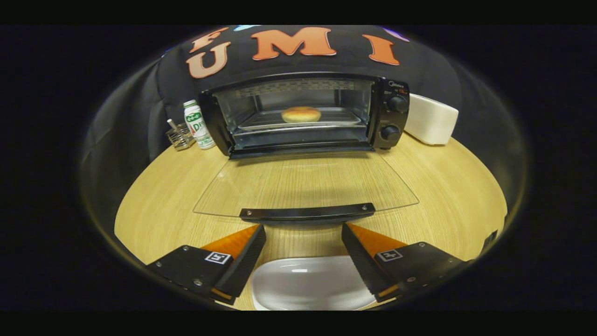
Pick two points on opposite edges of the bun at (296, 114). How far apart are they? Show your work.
Real size: about 7.8 cm
Opposite edges: (281, 115), (321, 113)
Size in pixels = sqrt((321 - 281)^2 + (115 - 113)^2) = 40 px
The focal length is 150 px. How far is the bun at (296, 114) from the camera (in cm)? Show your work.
Depth = focal length * real size / size in pixels = 150 * 7.8 / 40 = 29.2 cm
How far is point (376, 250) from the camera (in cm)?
8.8
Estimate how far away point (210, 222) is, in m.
0.195
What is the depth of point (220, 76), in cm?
52.2
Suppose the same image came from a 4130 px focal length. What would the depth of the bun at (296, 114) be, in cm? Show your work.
Depth = focal length * real size / size in pixels = 4130 * 7.8 / 40 = 805.4 cm
